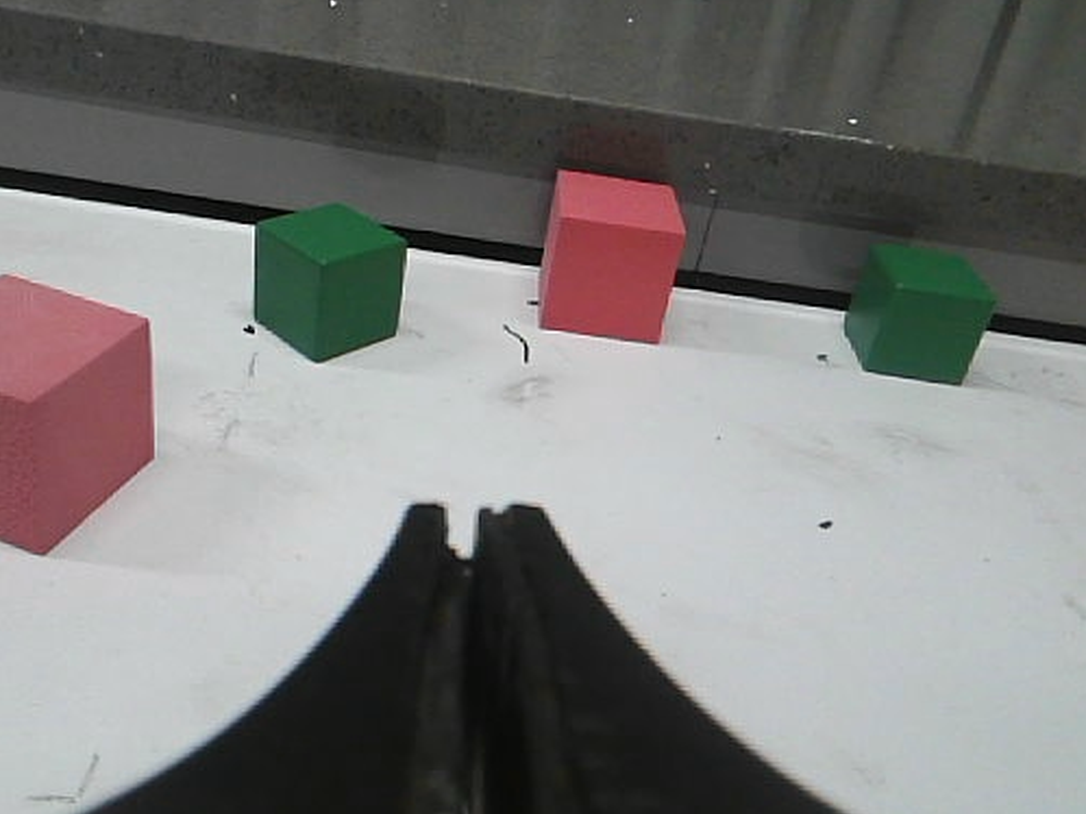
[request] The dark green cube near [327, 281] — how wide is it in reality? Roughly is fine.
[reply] 6 cm
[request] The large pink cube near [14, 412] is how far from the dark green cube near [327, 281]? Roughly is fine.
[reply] 15 cm
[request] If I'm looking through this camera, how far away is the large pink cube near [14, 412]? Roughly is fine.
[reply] 31 cm
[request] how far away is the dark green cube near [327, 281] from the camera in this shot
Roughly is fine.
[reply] 44 cm
